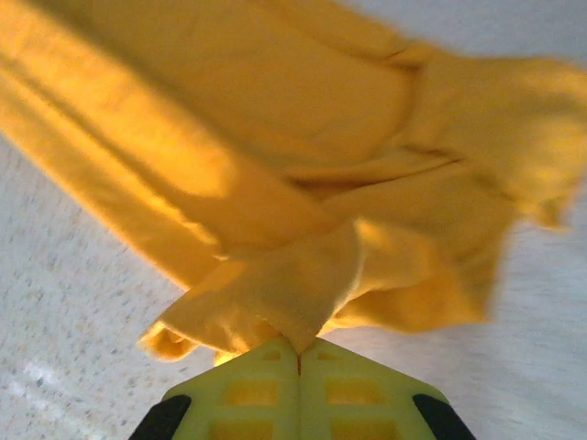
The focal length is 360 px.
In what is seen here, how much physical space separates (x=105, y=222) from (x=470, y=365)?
0.949ft

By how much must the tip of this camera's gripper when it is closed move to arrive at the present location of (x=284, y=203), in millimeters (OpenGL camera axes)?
(-9, 49, -166)

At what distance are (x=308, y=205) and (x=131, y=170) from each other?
0.436ft

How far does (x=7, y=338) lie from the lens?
241 mm

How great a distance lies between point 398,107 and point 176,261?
217 millimetres

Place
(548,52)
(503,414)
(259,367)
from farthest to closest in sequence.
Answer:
(548,52)
(503,414)
(259,367)

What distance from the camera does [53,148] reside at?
26.9 cm

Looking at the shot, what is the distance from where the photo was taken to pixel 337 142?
0.289 meters

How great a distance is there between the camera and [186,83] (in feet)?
0.945

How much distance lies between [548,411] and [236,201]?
274mm

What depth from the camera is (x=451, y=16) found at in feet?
1.149

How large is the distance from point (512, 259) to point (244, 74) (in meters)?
0.266

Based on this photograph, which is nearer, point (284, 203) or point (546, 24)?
point (284, 203)

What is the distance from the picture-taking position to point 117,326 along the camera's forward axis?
249 millimetres

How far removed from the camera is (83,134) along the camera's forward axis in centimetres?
26.6

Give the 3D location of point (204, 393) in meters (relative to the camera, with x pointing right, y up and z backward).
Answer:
(-0.016, -0.031, -0.065)

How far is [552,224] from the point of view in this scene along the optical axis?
0.978 ft

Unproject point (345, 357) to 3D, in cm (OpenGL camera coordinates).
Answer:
(1.1, -2.9, -7.8)

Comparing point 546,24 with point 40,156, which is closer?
point 40,156

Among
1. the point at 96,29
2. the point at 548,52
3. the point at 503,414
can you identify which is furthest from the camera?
the point at 548,52

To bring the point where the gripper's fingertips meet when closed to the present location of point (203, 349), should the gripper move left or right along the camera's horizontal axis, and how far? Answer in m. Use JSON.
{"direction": "left", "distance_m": 0.066}

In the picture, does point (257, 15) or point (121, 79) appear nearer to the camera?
point (121, 79)

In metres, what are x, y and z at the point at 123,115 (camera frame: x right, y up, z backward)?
(-0.127, 0.081, -0.265)

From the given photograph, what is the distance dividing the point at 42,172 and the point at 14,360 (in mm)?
136

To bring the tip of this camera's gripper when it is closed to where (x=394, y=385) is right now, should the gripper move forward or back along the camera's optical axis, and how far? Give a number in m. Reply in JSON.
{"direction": "back", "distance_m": 0.027}

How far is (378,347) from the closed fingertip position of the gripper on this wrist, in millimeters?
187

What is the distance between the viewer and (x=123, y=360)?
244mm
